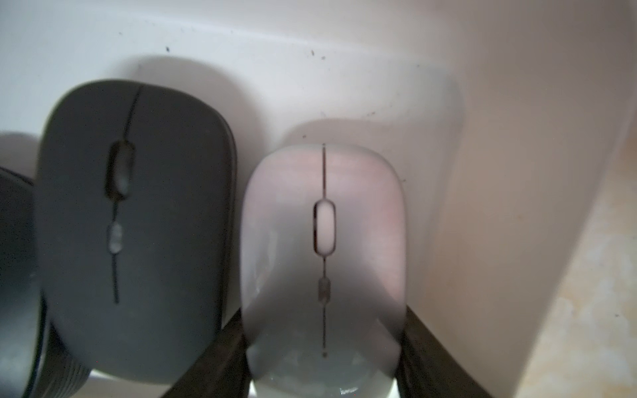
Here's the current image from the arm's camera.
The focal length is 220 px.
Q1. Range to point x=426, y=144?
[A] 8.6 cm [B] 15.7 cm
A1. A

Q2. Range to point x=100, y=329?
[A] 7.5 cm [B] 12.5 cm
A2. A

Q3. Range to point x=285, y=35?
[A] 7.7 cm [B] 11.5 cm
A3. A

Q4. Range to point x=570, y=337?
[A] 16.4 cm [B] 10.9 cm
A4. B

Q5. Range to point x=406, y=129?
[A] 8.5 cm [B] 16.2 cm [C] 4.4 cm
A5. A

